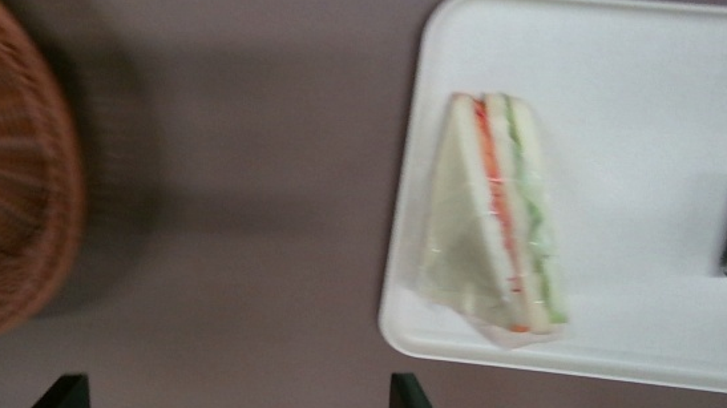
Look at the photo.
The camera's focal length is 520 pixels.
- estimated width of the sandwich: 0.075 m
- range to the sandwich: 0.340 m
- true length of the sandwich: 0.155 m
